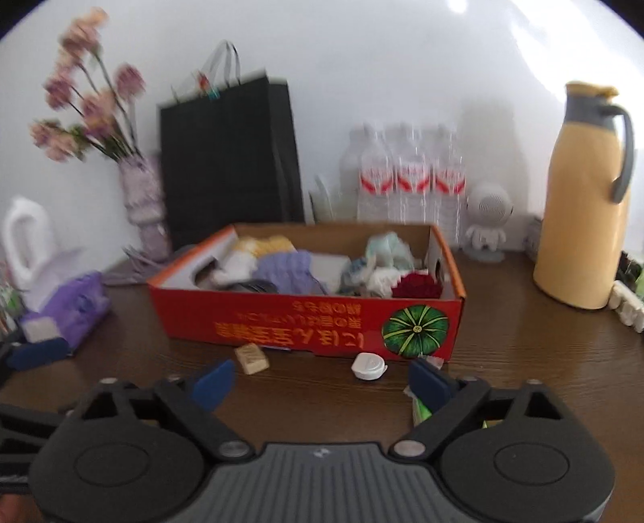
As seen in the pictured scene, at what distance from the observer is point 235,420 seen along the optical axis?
0.223 metres

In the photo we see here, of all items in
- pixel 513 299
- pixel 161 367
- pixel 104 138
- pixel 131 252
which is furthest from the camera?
pixel 131 252

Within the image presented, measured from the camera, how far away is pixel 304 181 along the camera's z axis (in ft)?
1.805

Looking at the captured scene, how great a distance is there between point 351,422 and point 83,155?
0.703m

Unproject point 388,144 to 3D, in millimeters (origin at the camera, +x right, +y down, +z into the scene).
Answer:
(111, -248, 460)

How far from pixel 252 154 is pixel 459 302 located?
380mm

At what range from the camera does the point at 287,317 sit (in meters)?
0.270

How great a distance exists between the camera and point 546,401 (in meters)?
0.067

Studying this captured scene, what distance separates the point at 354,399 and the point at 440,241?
22.9cm

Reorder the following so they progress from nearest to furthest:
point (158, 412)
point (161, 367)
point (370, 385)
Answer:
point (158, 412)
point (370, 385)
point (161, 367)

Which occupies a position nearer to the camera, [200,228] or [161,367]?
[161,367]

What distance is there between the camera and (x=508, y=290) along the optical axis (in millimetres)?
370

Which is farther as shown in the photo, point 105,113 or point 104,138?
point 104,138

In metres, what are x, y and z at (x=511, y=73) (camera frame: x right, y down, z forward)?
(0.342, -0.394, 0.354)

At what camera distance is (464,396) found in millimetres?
77

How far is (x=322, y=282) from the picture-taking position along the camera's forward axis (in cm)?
36.0

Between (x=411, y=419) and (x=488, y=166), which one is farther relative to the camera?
(x=488, y=166)

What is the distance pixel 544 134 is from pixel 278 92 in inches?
19.37

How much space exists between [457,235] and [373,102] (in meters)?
0.283

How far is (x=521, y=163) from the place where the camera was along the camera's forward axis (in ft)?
1.418

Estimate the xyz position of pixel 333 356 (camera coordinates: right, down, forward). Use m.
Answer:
(0.010, 0.064, 0.285)

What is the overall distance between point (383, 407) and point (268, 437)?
0.094 m

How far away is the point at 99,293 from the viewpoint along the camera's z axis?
0.376 metres
